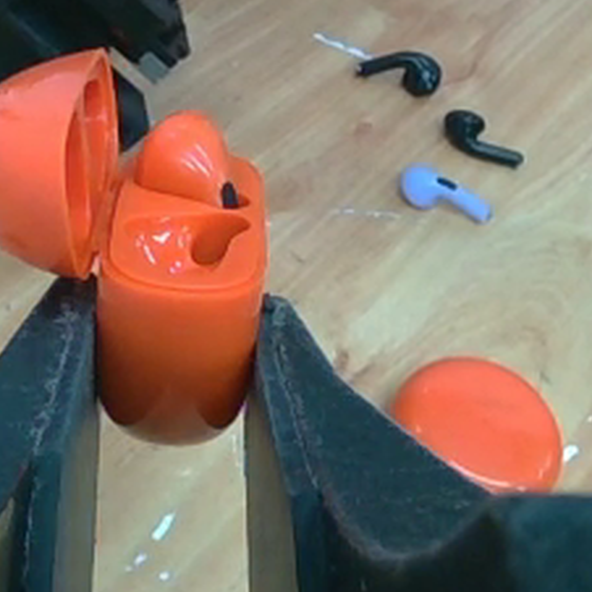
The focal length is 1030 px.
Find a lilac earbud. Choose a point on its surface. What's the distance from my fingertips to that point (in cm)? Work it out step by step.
Where the fingertips would meet: at (176, 309), depth ≈ 14.9 cm
Lilac earbud: at (423, 187), depth ≈ 36.4 cm
Ahead = object depth - fingertip depth = 36.4 - 14.9 = 21.5 cm
Right of the fingertips ≈ 8.7 cm
Down from the fingertips ≈ -1.7 cm
Straight-line distance = √(ahead² + right² + down²) = √(21.5² + 8.7² + (-1.7)²) = 23.3 cm
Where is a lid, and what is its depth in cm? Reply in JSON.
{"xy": [40, 140], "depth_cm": 12.1}
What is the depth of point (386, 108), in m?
0.400
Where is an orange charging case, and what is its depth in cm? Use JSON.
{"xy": [145, 223], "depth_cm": 12.6}
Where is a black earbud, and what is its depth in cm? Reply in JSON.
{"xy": [464, 127], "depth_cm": 38.7}
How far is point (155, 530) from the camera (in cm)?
27.7
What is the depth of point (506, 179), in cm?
38.1
